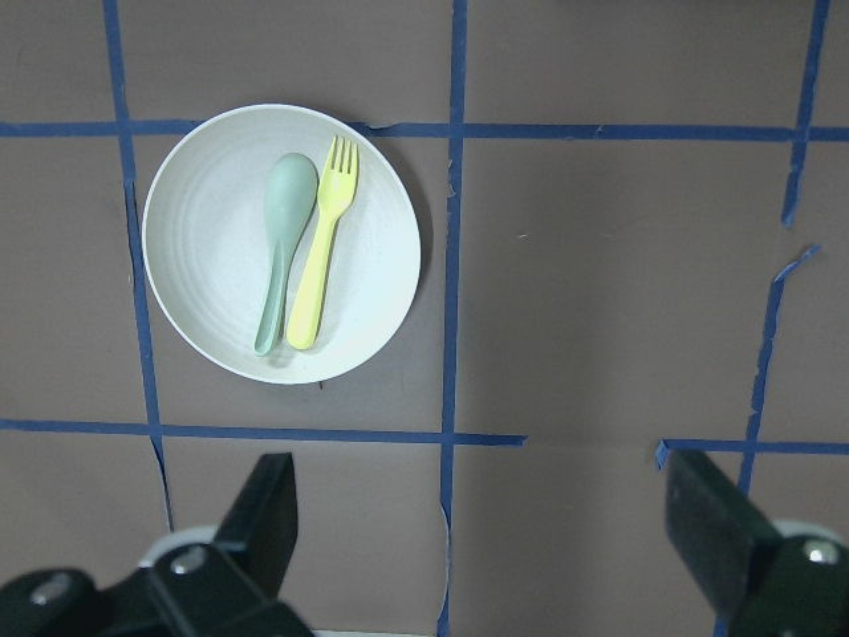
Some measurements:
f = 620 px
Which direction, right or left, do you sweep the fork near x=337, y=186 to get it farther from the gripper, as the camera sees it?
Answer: left
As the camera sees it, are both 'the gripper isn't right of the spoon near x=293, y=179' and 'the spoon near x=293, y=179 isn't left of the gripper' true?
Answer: no
